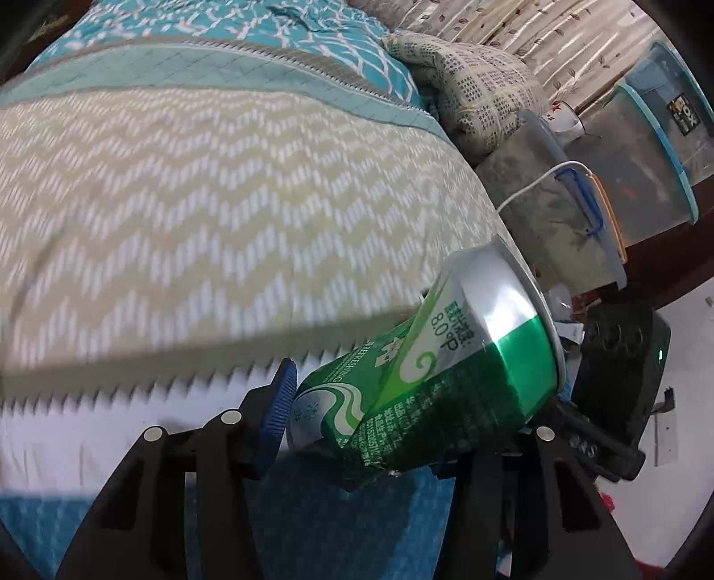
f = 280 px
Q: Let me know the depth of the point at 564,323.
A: Roughly 443 millimeters.
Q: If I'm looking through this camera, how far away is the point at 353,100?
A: Roughly 324 millimeters.
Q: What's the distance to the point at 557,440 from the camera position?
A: Roughly 57 millimeters.
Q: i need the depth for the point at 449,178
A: Roughly 346 millimeters.
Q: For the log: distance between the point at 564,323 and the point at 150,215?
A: Roughly 661 millimeters.
